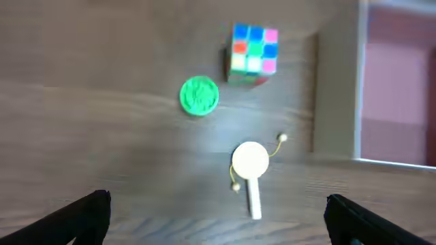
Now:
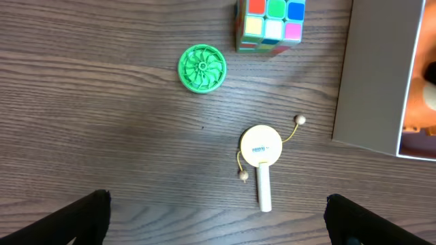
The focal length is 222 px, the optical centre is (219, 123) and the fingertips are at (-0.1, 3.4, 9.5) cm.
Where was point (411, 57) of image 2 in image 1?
[355, 88]
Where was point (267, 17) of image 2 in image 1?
[248, 56]
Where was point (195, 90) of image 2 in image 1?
[193, 113]
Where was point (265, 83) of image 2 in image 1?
[251, 107]
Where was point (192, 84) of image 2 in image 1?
[190, 108]
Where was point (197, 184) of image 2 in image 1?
[195, 195]
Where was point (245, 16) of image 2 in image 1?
[231, 55]
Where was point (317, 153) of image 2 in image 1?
[298, 166]
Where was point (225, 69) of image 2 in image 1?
[218, 96]
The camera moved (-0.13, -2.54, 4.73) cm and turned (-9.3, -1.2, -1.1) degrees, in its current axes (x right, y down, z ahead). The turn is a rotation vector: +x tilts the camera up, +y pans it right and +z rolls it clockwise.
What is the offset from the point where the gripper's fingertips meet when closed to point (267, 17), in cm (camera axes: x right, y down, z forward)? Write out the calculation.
In image 1: (248, 56)
Lens distortion: small
Without the rotation = (248, 56) rotated by (9.3, 1.2, 1.1) degrees = (257, 15)
Parallax in x = 257 - 267 = -10 px
Pixels from centre = 257 - 219 = 38 px
Depth = (focal length * move right - pixels from centre * move ahead) / parallax = (222 * (-0.13) - 38 * 4.73) / (-10) = (-28.86 - 179.74) / (-10) = -208.6 / (-10) = 20.9 cm
Right of the camera = (x - centre x) * depth / focal length = (267 - 219) * 20.9 / 222 = 4.5 cm
Down from the camera = (y - centre y) * depth / focal length = (17 - 123) * 20.9 / 222 = -10.0 cm
From the fingertips = (right, down, depth) - fingertips = (4.5, -10.0, 20.9) - (-0.1, 3.4, 9.5) = (4.6, -13.4, 11.4) cm
If I closed now, would that point be between the fingertips? no
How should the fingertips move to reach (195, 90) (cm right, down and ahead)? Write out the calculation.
In image 1: (193, 113)
Lens distortion: small
Without the rotation = (193, 113) rotated by (9.3, 1.2, 1.1) degrees = (198, 76)
Parallax in y = 76 - 90 = -14 px
Pixels from centre = 76 - 123 = -47 px
Depth = (focal length * move down - pixels from centre * move ahead) / parallax = (222 * (-2.54) - (-47) * 4.73) / (-14) = (-563.88 - (-222.31)) / (-14) = -341.57 / (-14) = 24.4 cm
Right of the camera = (x - centre x) * depth / focal length = (195 - 219) * 24.4 / 222 = -2.6 cm
Down from the camera = (y - centre y) * depth / focal length = (90 - 123) * 24.4 / 222 = -3.6 cm
From the fingertips = (right, down, depth) - fingertips = (-2.6, -3.6, 24.4) - (-0.1, 3.4, 9.5) = (-2.5, -7.0, 14.9) cm
If I closed now, would that point be between the fingertips? no
